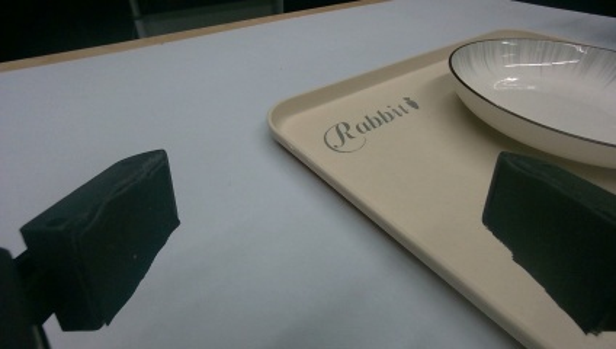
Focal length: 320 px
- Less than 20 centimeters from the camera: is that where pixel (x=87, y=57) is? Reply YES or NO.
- NO
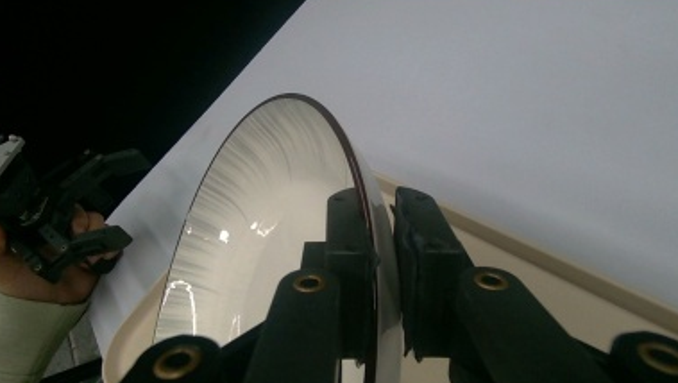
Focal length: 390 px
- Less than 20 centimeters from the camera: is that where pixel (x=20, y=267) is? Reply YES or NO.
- NO
